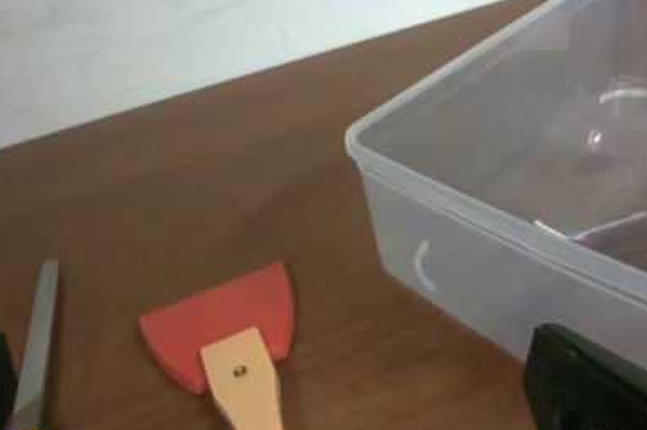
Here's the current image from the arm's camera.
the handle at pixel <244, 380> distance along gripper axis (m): 0.130
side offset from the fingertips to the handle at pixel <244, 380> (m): left: 0.015
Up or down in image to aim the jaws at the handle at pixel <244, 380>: down
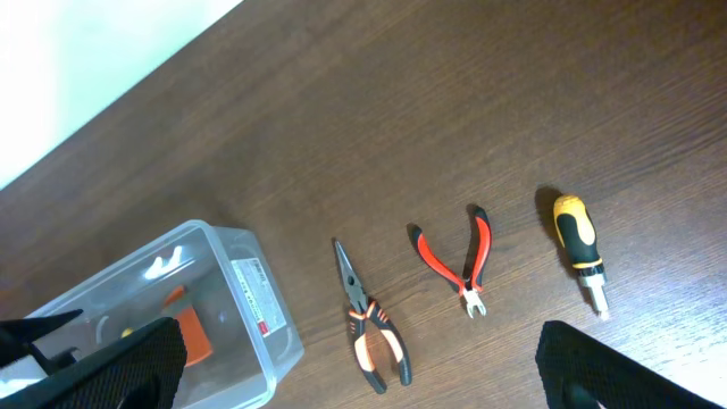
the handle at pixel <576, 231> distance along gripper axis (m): 0.220
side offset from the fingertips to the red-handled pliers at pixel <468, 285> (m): right: 0.108
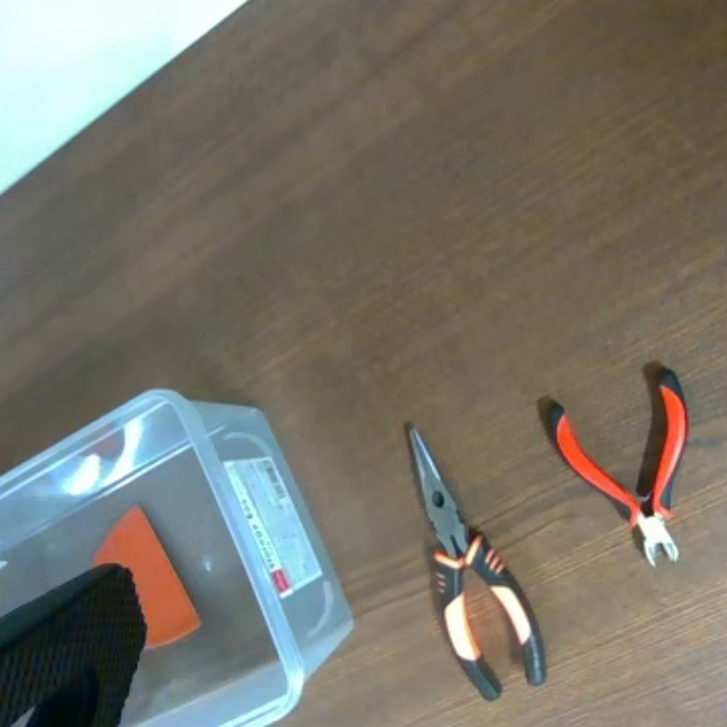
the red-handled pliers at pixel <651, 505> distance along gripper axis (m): 0.232
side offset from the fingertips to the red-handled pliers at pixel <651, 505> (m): right: 0.110
